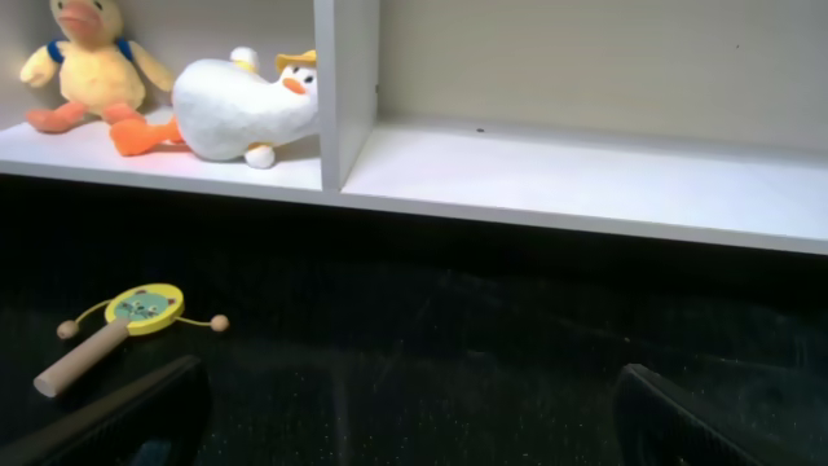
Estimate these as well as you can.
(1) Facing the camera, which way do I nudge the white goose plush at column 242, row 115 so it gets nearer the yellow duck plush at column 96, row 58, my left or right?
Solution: Right.
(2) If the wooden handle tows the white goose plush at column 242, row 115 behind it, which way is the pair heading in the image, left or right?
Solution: Left.
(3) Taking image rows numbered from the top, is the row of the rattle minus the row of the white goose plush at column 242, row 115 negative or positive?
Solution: Positive.
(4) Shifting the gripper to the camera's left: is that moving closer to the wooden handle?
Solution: Yes.
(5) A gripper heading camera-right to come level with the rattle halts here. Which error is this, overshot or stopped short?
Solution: Overshot.
